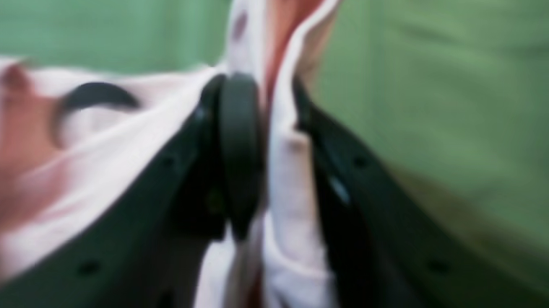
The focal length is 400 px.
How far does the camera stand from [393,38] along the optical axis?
0.857 ft

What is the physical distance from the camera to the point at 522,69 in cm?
26.8

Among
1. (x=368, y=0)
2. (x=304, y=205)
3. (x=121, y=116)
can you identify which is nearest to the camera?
(x=304, y=205)

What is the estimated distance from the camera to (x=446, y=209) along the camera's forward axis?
0.770ft

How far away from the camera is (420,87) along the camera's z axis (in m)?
0.254

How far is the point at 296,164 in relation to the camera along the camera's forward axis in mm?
96

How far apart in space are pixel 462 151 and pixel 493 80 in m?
0.058

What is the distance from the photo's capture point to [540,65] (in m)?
0.270

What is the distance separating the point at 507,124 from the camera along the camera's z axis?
256mm

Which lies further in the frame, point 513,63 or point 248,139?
point 513,63

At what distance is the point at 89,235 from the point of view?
65mm

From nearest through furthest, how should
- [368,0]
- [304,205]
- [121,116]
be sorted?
[304,205]
[121,116]
[368,0]

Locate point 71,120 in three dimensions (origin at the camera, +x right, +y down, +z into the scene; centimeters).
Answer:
(-10.1, -1.7, 19.4)

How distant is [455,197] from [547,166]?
6.8cm

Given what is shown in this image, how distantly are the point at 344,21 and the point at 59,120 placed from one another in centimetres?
18.1

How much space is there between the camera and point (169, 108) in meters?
0.202

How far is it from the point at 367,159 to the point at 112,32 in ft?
0.661

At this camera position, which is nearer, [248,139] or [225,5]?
[248,139]

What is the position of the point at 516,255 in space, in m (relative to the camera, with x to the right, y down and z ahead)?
(0.139, 0.058, 0.233)

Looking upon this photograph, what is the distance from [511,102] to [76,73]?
27.0 centimetres

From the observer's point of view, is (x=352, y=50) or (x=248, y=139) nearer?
(x=248, y=139)

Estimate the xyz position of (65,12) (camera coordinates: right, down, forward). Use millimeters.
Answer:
(-126, -85, 231)
